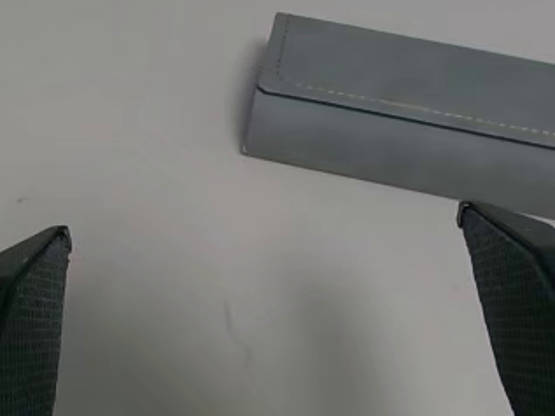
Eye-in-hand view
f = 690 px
Going straight from the case at <487, 128> to point <414, 228> covers 4 centimetres.
Going straight from point <312, 261> to point <6, 324> covers 13 centimetres.
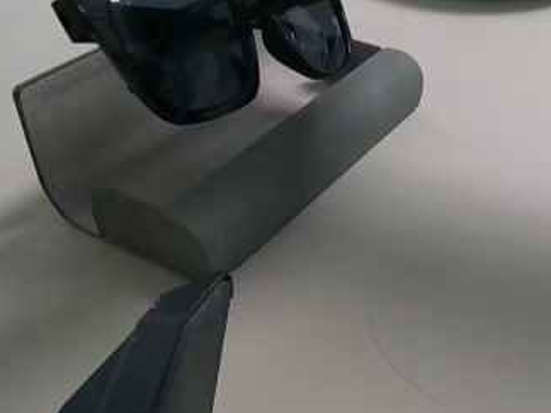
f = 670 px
Going straight from point <111, 242> to the black sunglasses at <186, 41> covers 8 centimetres.
Going straight from point <466, 43> to point <111, 320> covers 26 centimetres.
